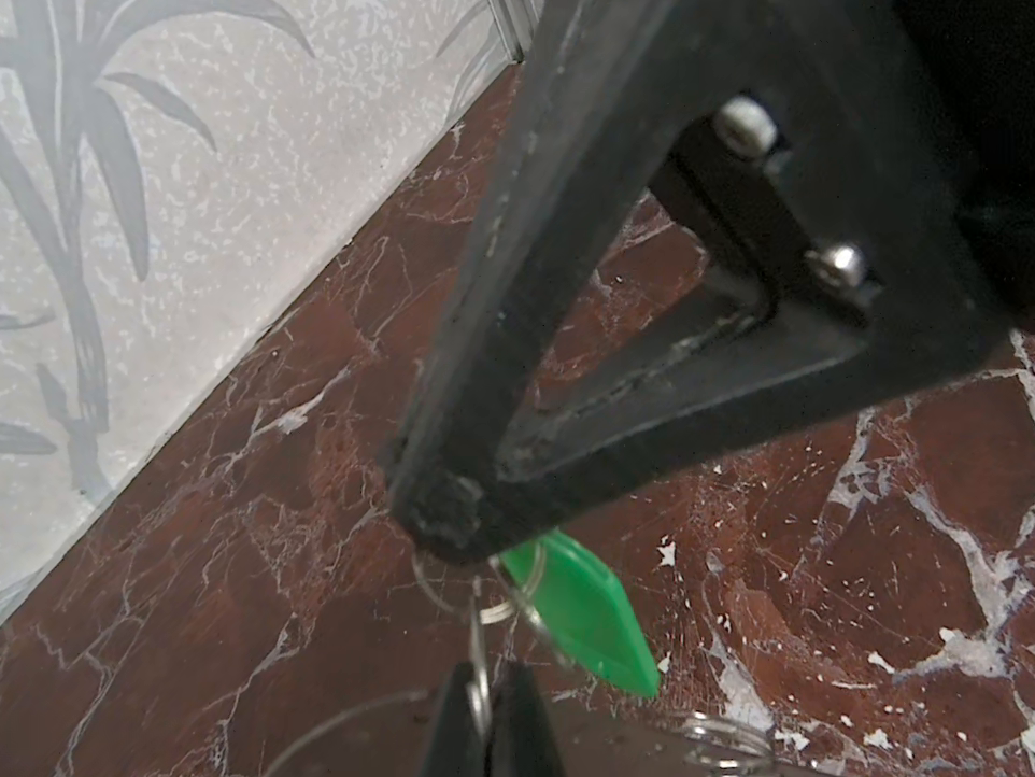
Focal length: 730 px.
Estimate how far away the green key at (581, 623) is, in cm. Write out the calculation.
Physical size ~ 1.6 cm
Edge pixels: (553, 648), (623, 587)
Apparent size = sqrt((623 - 553)**2 + (648 - 587)**2) = 93 px
Depth = focal length * physical size / apparent size = 730 * 1.6 / 93 = 12.6 cm
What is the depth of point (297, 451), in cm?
51.5
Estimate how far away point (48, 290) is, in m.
0.532
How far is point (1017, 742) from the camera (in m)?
0.271
